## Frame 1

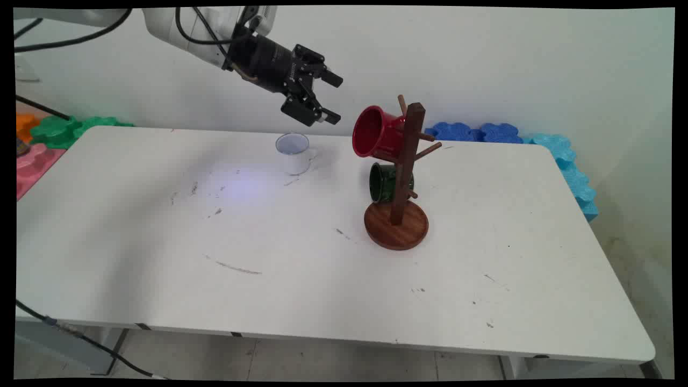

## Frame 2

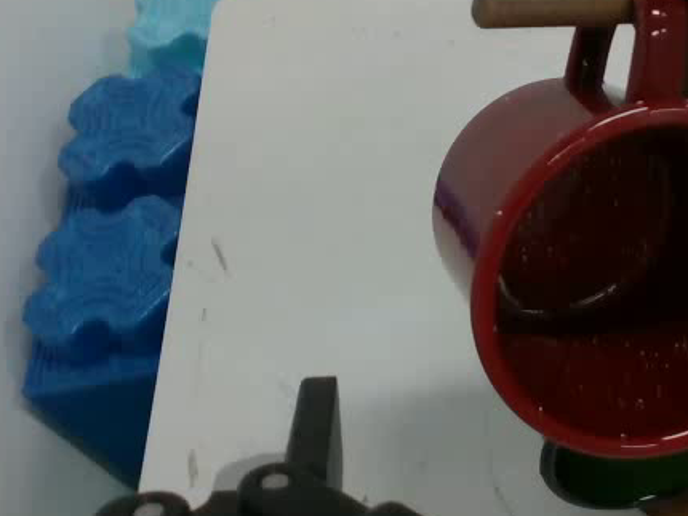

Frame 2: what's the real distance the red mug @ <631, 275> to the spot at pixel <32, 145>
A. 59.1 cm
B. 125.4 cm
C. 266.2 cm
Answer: A
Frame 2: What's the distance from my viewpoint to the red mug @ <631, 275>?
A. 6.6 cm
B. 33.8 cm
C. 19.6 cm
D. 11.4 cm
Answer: B
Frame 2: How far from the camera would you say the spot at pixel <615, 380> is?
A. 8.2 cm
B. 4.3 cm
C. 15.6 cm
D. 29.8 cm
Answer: D
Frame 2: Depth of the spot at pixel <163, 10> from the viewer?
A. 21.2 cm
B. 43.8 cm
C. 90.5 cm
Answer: C
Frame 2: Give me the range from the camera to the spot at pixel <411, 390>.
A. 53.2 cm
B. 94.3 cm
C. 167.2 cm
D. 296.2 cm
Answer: A
